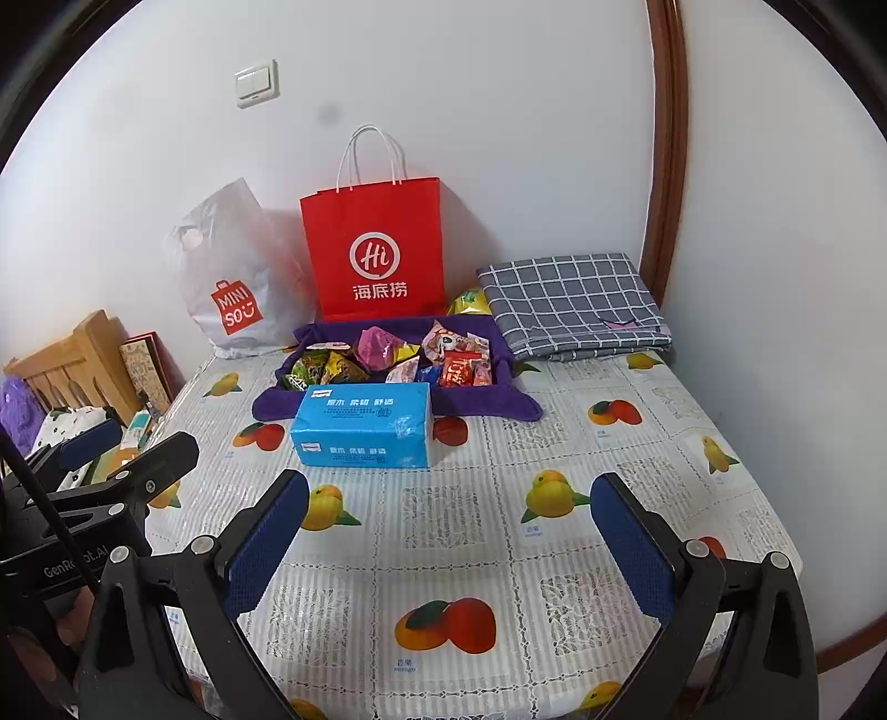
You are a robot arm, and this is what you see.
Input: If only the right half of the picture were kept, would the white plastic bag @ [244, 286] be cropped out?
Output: yes
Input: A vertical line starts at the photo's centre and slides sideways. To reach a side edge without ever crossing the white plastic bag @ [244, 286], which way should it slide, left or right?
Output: right
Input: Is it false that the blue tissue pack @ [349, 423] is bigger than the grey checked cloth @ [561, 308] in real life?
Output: yes
